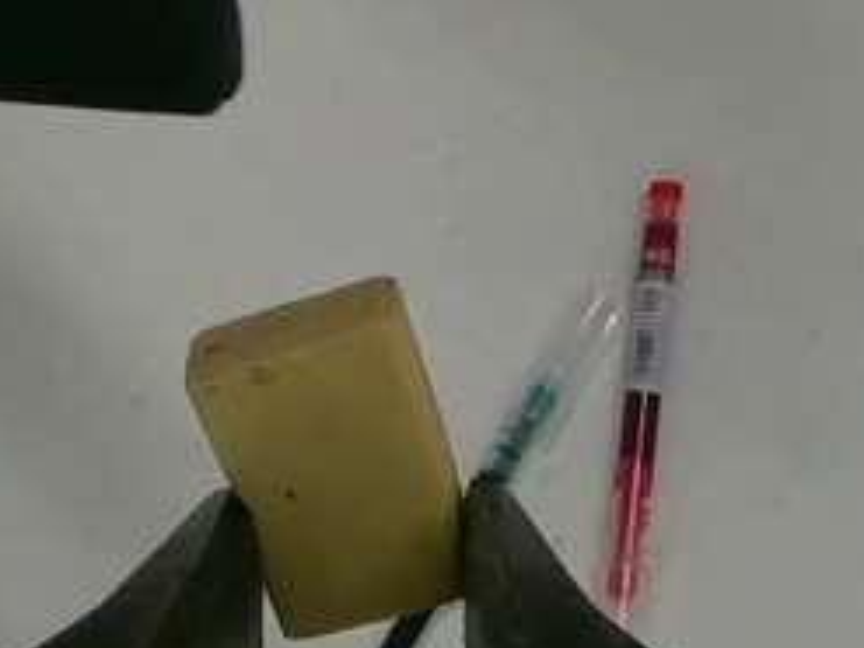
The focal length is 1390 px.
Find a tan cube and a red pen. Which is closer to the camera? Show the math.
Tan cube: pixel (313, 390), depth ~ 13.4 cm
Red pen: pixel (662, 208), depth ~ 37.2 cm
Comparison: 13.4 < 37.2
Closer: tan cube
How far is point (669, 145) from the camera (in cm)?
38.1
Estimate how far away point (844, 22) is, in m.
0.376
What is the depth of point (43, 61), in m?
0.155
